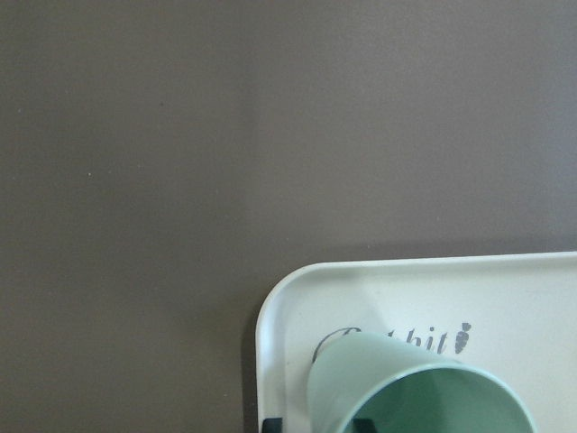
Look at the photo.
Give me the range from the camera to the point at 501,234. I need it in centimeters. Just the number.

23.9

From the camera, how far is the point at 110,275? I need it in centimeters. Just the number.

20.9

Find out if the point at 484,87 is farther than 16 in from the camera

No

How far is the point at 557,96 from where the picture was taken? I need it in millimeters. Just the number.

247

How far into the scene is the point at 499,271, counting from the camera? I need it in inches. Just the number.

9.3

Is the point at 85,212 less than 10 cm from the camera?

No

